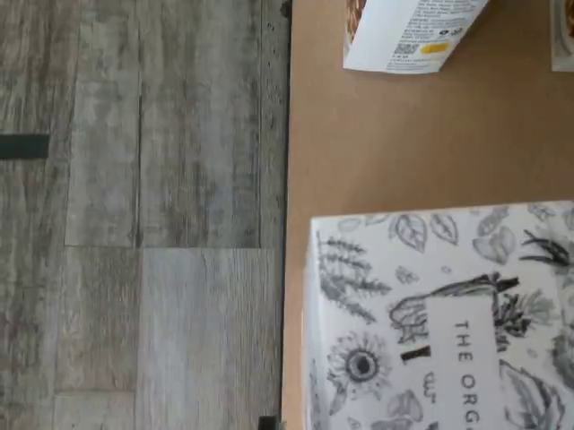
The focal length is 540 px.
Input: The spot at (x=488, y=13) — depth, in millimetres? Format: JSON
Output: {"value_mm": 336}
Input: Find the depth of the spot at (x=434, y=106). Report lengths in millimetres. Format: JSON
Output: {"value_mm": 327}
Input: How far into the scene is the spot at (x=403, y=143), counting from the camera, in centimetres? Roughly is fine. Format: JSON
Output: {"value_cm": 32}
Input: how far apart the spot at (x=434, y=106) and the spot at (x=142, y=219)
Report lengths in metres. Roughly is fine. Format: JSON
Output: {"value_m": 0.21}
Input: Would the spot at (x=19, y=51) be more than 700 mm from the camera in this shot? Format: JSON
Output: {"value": false}
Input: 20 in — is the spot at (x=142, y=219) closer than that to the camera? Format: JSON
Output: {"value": true}
